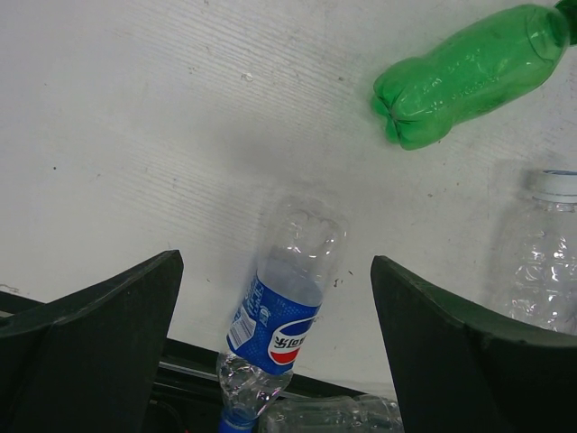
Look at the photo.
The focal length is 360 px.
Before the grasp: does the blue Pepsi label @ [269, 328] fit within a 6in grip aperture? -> yes
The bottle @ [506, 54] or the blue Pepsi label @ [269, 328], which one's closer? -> the bottle
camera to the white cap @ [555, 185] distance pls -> 10.9in
